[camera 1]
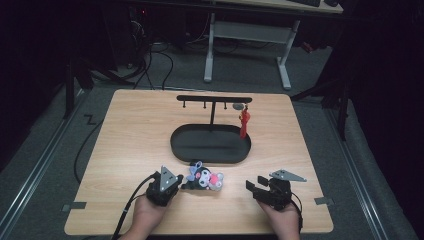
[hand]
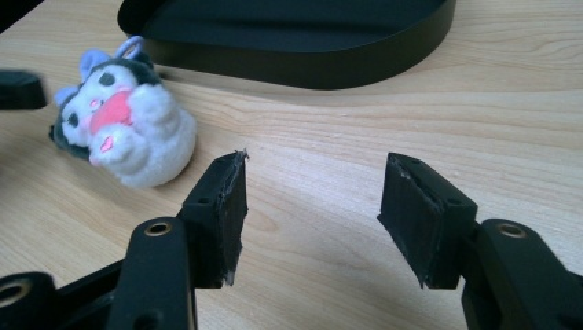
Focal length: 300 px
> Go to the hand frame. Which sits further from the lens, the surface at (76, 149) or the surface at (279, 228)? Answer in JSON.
{"value": "surface at (76, 149)"}
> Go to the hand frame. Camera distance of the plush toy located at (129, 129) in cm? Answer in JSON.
{"value_cm": 15.8}
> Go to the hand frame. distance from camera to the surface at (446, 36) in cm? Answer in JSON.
{"value_cm": 19.3}
